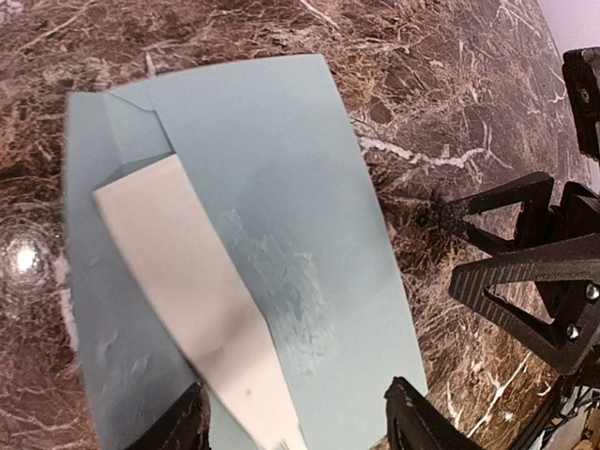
Relative to the gripper's fingertips, the envelope at (257, 130) is positioned two centimetres to the left, seven centimetres up and eight centimetres forward.
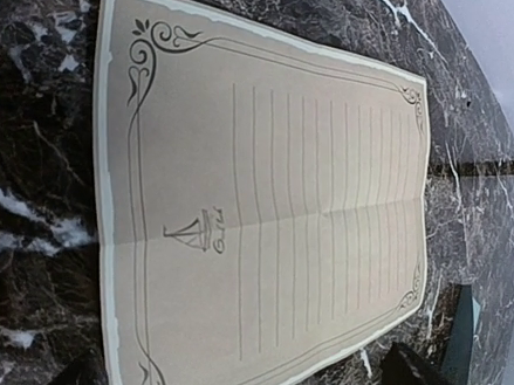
Relative to the gripper's fingertips, the paper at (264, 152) is positioned one centimetre to the right, one centimetre up and eleven centimetres forward.
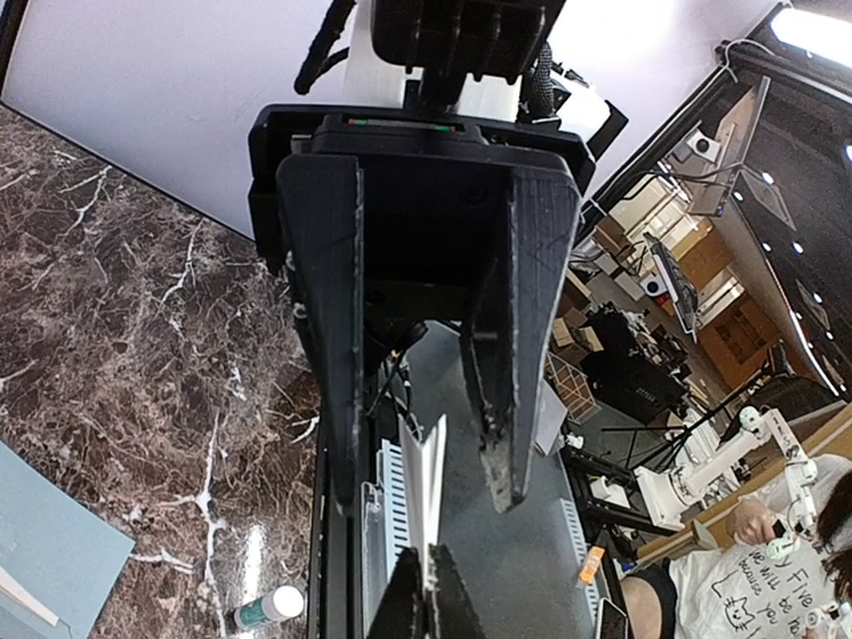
Relative to the gripper's fingertips, the glue stick at (282, 605) is positioned nine centimetres to the left, nineteen centimetres down and ten centimetres forward.
